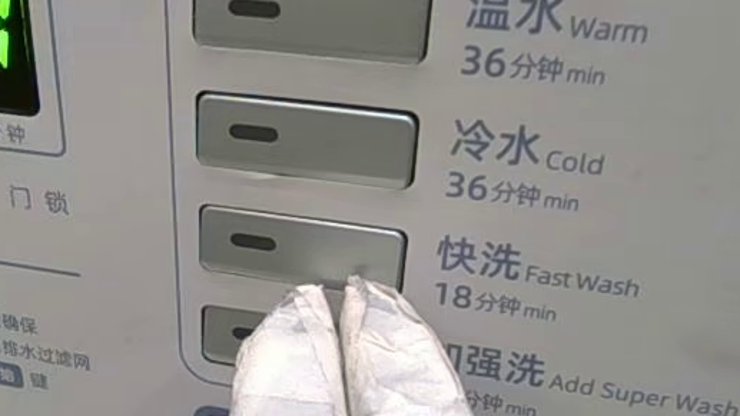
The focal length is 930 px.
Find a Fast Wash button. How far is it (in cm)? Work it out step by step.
Pixel: (299, 248)
Endpoints: (200, 237), (404, 264)
Span in the image = √((404 - 200)² + (264 - 237)²) = 206 px
True span ≈ 3.4 cm
Distance = focal length · true span / span in the image = 930 · 3.4 / 206 = 15.3 cm
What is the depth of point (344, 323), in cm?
13.6
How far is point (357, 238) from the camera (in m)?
0.15
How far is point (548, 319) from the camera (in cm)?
14.6
